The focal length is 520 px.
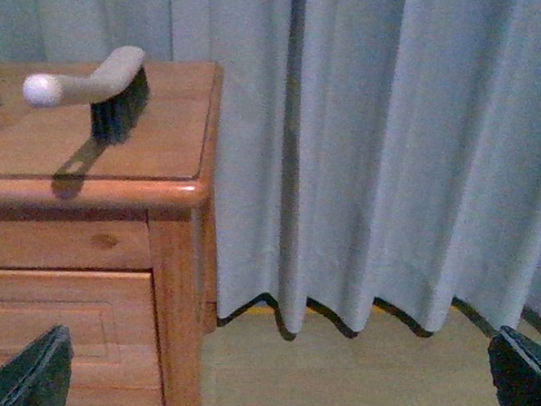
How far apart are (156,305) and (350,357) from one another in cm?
64.2

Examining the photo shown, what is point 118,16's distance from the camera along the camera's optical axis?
2.464 feet

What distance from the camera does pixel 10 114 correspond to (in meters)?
0.534

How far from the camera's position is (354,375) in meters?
0.978

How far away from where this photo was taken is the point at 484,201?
91.6 cm

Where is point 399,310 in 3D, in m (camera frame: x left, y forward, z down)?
(-0.279, 1.126, 0.235)

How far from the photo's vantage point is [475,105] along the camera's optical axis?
2.599 feet

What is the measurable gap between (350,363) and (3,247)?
2.444 ft

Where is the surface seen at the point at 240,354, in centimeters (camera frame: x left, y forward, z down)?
(6.0, 101.3, 30.4)

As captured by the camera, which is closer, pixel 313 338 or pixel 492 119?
pixel 492 119

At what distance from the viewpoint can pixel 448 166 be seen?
870mm

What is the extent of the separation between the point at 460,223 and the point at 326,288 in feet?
0.895

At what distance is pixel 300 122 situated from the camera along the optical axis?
0.778 metres

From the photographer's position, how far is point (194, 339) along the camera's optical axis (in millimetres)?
499

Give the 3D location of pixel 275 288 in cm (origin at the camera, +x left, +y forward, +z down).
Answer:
(-0.9, 102.3, 17.2)

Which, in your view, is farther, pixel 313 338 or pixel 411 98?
pixel 313 338

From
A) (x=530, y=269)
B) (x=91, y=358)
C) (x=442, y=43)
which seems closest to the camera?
(x=91, y=358)

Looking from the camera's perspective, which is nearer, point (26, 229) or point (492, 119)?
point (26, 229)

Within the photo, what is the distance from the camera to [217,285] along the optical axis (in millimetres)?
981

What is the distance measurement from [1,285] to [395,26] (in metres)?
0.604

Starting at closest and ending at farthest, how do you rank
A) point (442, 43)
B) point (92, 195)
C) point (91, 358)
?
1. point (92, 195)
2. point (91, 358)
3. point (442, 43)

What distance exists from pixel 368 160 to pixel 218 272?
13.60 inches

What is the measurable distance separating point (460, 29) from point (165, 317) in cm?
58.1
